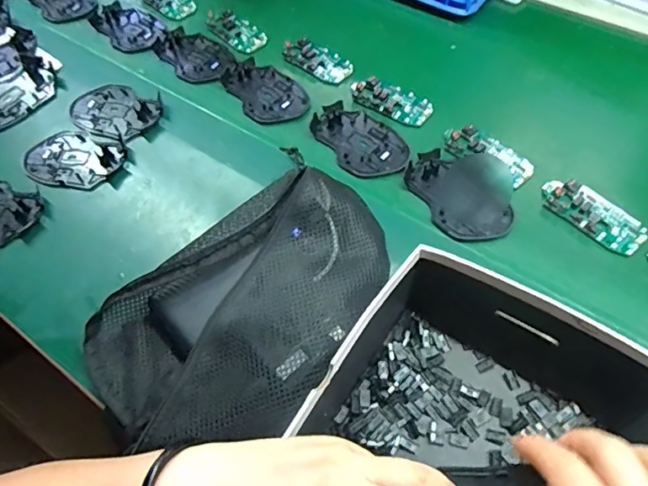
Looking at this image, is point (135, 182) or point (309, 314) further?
point (135, 182)

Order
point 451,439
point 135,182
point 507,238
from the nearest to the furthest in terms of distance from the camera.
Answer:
point 451,439 → point 507,238 → point 135,182

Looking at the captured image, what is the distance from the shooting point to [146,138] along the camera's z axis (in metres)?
0.572

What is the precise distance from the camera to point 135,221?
0.514 metres

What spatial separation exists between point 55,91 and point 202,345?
1.369 feet

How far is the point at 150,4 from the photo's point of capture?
706 mm

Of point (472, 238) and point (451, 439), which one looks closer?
point (451, 439)

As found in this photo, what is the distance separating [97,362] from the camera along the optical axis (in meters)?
0.418

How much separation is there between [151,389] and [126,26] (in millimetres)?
508

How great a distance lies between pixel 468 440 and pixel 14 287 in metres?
0.429

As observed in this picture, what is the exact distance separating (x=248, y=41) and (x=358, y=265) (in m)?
0.382

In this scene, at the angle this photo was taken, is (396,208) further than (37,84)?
No

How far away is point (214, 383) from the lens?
1.256 ft

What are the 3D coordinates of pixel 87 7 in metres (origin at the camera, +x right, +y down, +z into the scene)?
(-0.333, -0.333, 0.712)

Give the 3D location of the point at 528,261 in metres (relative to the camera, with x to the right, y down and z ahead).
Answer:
(0.189, 0.018, 0.468)

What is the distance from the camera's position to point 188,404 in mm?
378

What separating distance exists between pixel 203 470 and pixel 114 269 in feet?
0.892

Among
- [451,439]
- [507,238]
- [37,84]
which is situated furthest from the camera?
[37,84]

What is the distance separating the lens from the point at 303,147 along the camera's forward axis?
55.2 centimetres

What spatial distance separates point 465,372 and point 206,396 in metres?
0.204

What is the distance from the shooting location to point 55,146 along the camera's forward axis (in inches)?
22.12

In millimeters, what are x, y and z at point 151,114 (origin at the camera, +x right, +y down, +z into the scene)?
(-197, -146, 575)

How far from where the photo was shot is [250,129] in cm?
56.9
